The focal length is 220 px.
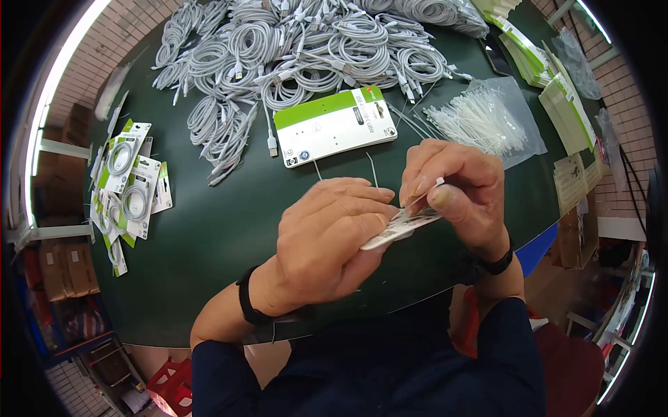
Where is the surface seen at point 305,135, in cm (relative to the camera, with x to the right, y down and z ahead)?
(-4.3, -12.8, 31.6)

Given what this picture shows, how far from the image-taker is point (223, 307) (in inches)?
9.60

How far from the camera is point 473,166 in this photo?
12.5cm

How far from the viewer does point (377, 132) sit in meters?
0.307

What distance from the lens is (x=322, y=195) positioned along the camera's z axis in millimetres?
167

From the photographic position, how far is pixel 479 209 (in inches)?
5.65

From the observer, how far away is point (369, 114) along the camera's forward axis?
308mm

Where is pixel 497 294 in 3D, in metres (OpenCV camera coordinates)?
(0.247, 0.114, 0.240)

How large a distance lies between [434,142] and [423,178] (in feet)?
0.123

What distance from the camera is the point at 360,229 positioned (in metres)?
0.130

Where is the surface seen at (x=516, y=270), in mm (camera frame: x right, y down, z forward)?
(279, 79, 232)

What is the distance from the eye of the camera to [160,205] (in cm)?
35.0

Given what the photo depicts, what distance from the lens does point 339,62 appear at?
27.3cm
